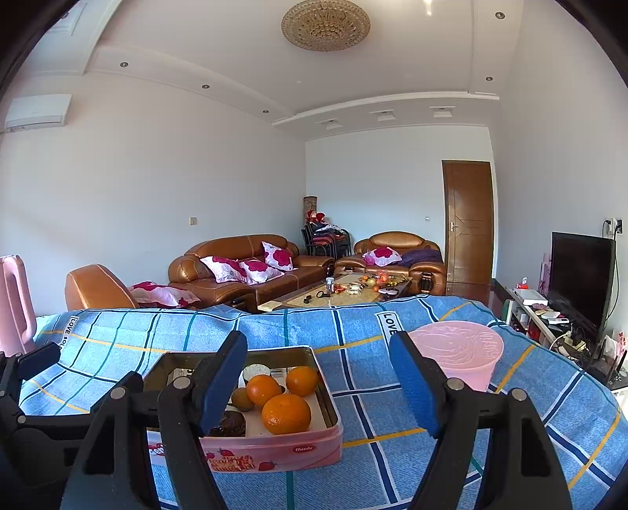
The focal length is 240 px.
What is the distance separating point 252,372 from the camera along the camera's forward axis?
25.5cm

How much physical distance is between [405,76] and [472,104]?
1.139 m

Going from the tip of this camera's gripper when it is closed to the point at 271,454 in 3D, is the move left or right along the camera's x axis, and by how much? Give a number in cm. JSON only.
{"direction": "left", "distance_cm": 3.6}

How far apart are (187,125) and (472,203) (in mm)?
4387

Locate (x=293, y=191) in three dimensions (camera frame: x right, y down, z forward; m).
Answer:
(-0.422, -1.433, 4.214)

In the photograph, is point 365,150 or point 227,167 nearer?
point 227,167

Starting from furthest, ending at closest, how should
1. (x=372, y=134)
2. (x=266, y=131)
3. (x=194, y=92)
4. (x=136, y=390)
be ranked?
(x=372, y=134) > (x=266, y=131) > (x=194, y=92) > (x=136, y=390)

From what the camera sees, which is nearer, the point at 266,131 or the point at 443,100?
the point at 443,100

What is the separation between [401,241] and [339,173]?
5.778 feet

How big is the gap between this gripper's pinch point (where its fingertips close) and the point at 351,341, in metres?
0.213

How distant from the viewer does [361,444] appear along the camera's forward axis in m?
0.176

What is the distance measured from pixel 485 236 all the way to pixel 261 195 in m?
3.756

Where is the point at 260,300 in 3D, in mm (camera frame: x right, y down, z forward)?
(-523, 282, 2196)

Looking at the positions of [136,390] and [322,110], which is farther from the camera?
[322,110]

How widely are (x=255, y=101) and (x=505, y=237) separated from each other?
425.5 centimetres

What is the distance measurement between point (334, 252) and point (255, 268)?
167.1cm

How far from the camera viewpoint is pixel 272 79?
7.690ft

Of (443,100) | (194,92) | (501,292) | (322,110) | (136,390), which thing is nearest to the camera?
(136,390)

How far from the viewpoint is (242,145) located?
3.080 m

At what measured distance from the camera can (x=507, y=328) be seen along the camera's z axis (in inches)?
9.72

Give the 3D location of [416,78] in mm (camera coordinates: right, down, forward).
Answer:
(1305, -2500, 2199)

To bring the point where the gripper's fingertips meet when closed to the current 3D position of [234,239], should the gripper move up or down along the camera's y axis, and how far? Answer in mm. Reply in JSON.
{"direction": "up", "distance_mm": 424}

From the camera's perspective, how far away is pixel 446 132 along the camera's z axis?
3.254 m

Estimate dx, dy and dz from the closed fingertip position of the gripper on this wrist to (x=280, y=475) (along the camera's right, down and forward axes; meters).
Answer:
(-0.031, 0.133, 0.014)

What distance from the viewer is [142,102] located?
1.630 metres

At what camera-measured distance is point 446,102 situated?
2.496m

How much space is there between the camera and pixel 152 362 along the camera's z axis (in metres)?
0.285
